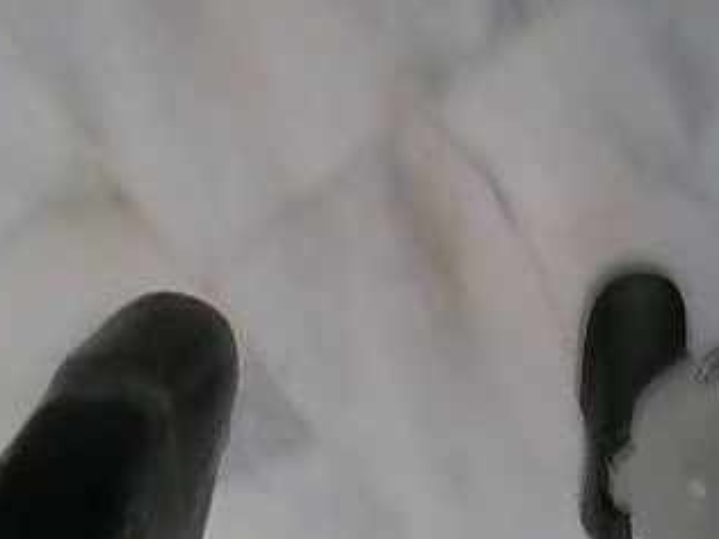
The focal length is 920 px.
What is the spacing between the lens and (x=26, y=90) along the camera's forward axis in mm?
674

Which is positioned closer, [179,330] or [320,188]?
[179,330]

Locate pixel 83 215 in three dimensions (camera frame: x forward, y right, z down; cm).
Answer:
(67.0, -19.3, -3.7)

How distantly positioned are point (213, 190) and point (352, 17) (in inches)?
6.00

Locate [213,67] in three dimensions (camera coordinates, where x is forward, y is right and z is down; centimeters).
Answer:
(65.1, -9.8, -13.8)

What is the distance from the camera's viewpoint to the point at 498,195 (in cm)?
62.4

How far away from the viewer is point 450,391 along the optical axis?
0.629m

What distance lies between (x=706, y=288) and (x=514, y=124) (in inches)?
6.61

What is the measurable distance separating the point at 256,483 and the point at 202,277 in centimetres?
15.0

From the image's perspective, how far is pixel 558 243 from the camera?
2.025 feet

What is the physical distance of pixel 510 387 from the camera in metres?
0.623

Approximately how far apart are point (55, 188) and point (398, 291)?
0.255m

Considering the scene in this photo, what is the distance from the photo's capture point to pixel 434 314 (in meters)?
0.631

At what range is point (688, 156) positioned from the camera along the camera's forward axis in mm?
601

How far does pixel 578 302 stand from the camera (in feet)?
2.018

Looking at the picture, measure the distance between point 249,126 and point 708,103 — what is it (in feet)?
1.012

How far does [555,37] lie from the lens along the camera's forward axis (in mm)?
617

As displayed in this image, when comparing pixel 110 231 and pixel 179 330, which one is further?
pixel 110 231

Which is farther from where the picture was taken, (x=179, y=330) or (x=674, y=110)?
(x=674, y=110)

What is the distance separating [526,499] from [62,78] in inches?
17.16

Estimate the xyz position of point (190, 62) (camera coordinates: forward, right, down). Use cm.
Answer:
(65.3, -11.4, -14.2)
